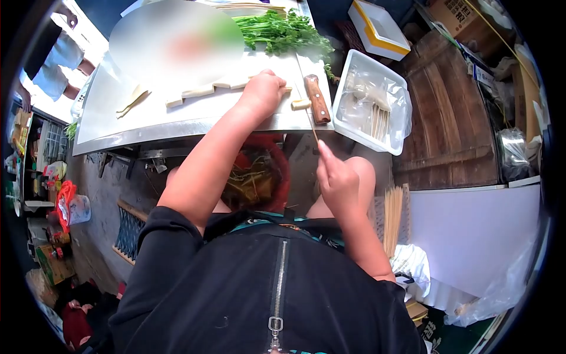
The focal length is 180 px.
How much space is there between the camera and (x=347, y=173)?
295 millimetres

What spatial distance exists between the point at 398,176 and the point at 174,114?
107.5cm

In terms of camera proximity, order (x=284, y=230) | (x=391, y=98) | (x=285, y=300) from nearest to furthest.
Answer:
(x=285, y=300)
(x=284, y=230)
(x=391, y=98)

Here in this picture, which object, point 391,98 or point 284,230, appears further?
point 391,98

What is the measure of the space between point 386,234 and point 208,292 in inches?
28.51

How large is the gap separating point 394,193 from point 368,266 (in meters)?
0.496

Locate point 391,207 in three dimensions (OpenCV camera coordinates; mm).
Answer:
(462, 150, 643)

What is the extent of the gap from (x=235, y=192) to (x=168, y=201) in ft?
1.363

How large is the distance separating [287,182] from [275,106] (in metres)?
0.333

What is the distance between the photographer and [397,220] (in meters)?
0.640

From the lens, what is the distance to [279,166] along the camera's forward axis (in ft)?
2.003

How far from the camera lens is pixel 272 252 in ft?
0.844

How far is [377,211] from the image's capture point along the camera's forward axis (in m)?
0.637

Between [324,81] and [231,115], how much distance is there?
0.242 metres

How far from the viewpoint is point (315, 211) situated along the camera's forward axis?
52.3 centimetres

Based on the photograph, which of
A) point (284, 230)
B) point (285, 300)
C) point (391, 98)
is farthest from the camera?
point (391, 98)

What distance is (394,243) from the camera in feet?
2.078

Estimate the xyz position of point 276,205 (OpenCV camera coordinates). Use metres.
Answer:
(-0.015, 0.115, 0.595)

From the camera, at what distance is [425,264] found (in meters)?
0.504

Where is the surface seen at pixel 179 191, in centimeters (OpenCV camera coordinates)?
(-14.1, 2.8, 22.5)

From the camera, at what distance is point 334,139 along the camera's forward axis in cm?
90.7
